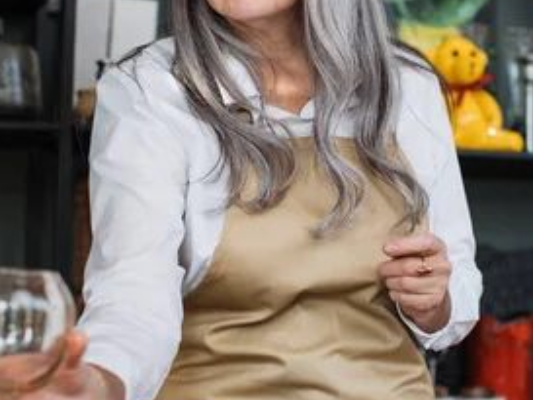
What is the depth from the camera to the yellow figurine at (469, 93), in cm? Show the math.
Opposite edges: (446, 36), (496, 152)
True span across the view: about 28.3 cm
Apparent span = sqrt((496 - 446)^2 + (152 - 36)^2) = 126 px
Focal length: about 1600 px
Depth = focal length * true span / apparent span = 1600 * 28.3 / 126 = 359.4 cm
